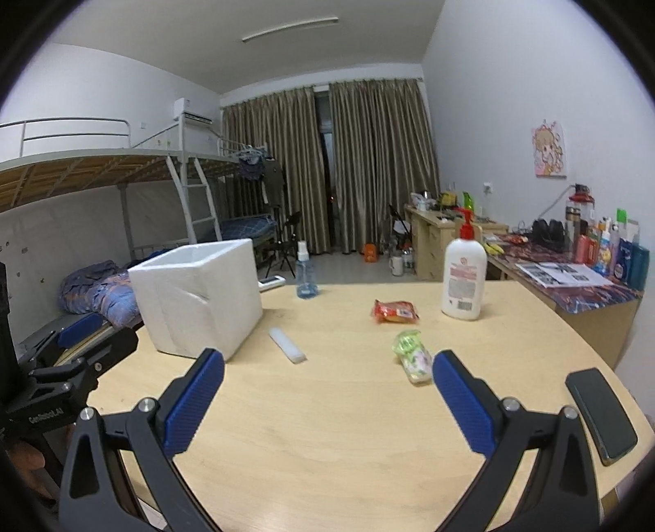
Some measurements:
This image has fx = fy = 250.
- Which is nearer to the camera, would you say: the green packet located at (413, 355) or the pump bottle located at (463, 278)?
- The green packet
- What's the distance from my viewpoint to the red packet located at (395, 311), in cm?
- 42.6 cm
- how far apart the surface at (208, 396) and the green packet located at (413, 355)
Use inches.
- 10.3 in
